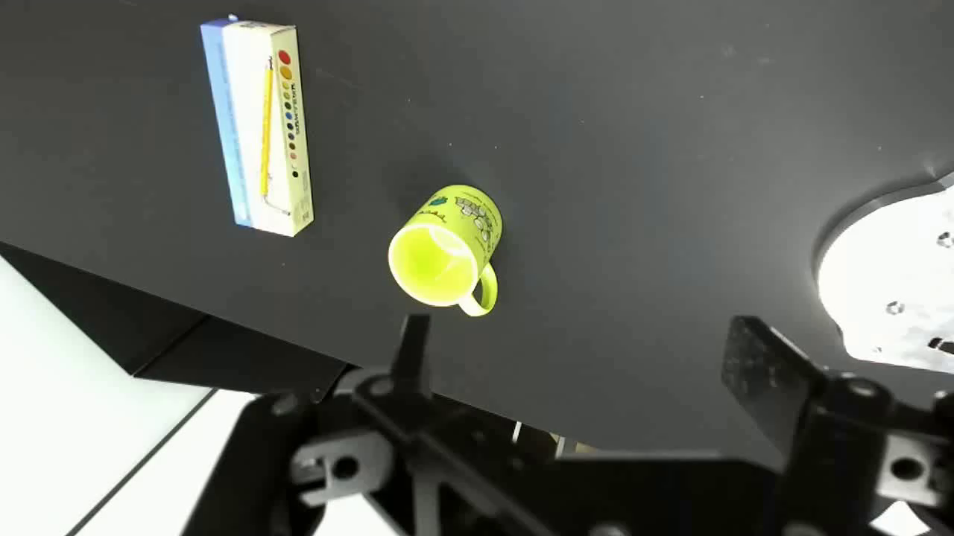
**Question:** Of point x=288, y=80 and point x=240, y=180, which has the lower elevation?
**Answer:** Point x=288, y=80

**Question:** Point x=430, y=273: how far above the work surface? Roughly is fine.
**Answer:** 0.07 meters

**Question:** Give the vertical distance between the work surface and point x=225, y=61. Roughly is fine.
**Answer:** 0.04 meters

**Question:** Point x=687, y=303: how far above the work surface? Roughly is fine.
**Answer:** 0.00 meters

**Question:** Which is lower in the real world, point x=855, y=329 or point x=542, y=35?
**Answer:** Point x=542, y=35

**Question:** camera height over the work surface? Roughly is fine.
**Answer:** 0.49 meters

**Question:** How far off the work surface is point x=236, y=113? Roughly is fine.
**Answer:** 0.04 meters

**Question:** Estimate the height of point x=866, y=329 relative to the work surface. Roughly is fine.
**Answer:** 0.03 meters

